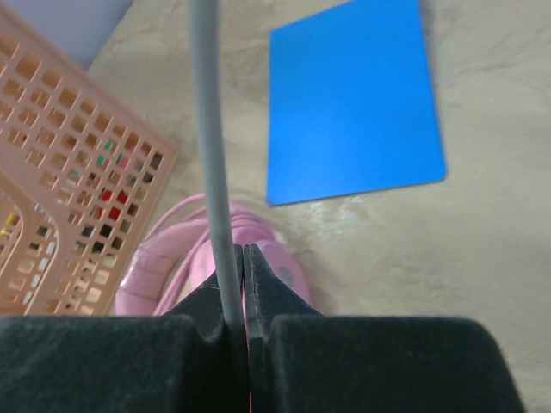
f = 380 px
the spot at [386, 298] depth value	0.29 m
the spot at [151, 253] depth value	0.36 m
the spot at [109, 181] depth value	0.39 m
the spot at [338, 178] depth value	0.35 m
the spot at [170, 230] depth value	0.35 m
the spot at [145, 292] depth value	0.37 m
